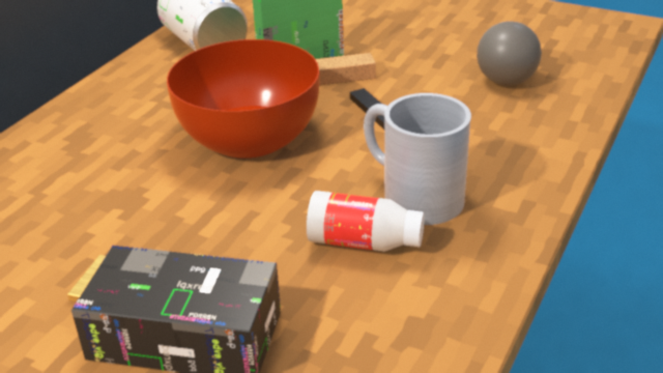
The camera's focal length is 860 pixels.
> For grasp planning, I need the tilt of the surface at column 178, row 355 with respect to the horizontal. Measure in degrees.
~90 deg
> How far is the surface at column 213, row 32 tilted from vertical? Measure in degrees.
~0 deg
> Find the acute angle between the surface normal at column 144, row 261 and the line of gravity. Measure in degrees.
~0 deg
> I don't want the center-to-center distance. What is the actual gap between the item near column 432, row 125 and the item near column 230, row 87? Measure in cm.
~6.3 cm
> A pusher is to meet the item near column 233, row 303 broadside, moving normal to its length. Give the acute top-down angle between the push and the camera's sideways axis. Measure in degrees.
~77 deg
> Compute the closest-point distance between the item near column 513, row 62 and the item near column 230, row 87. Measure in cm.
~19.4 cm
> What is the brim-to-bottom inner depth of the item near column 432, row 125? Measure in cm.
~8.7 cm
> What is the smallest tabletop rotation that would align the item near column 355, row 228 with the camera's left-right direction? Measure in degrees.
~14 deg
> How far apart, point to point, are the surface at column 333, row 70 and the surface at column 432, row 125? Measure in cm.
~22.5 cm
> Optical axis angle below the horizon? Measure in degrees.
~35 deg
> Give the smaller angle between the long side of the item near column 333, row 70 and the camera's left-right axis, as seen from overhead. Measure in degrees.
~11 deg
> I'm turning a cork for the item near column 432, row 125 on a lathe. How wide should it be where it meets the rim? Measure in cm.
~6.7 cm
